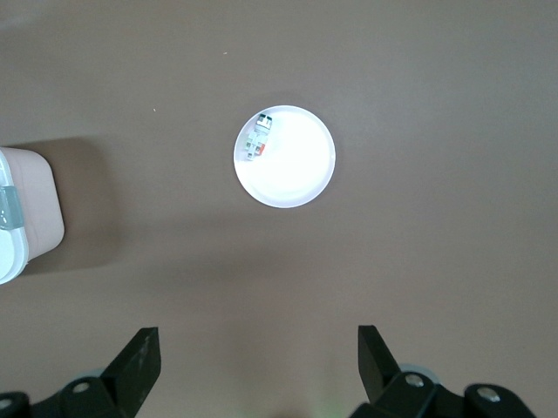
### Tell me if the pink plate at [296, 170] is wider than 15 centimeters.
yep

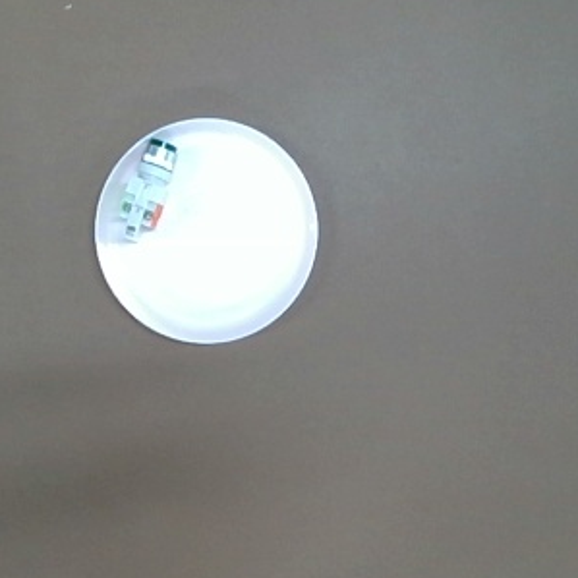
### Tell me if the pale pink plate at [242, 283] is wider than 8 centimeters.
yep

